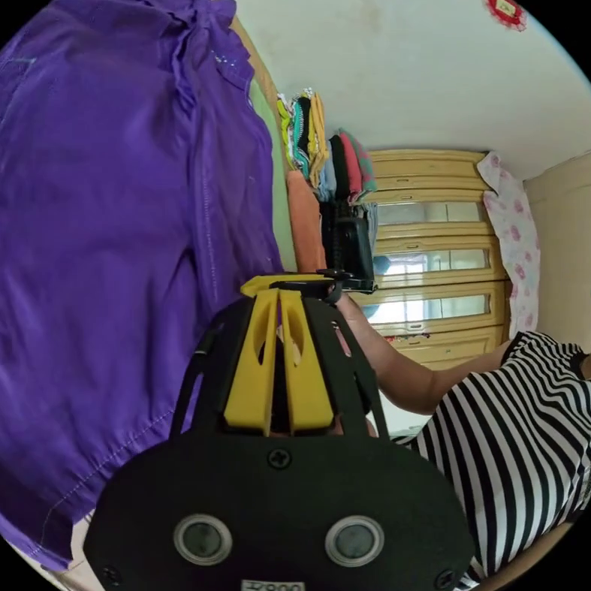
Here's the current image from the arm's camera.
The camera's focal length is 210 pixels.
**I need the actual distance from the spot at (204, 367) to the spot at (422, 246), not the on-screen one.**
1839 mm

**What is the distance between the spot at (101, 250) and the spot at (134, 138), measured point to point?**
105 mm

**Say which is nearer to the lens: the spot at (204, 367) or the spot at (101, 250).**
the spot at (204, 367)

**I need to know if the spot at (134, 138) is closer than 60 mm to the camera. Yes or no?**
no

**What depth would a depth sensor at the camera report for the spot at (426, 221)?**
1493 mm

